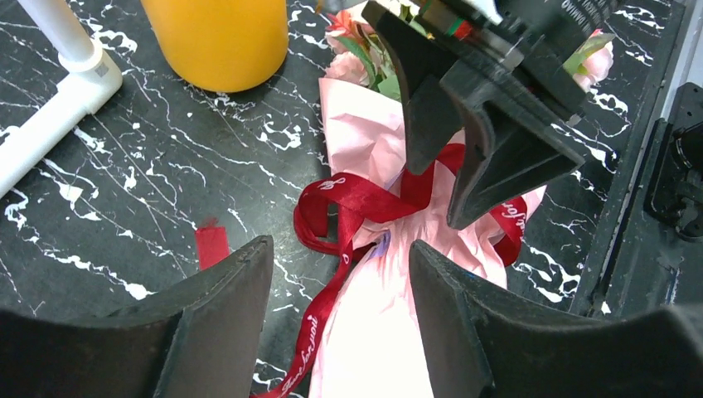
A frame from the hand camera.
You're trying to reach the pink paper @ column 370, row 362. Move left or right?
Right
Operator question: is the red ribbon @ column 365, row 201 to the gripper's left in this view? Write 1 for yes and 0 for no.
0
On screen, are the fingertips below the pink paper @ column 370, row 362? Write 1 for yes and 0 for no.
0
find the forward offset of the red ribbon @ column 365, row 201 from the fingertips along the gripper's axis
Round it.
0.08 m
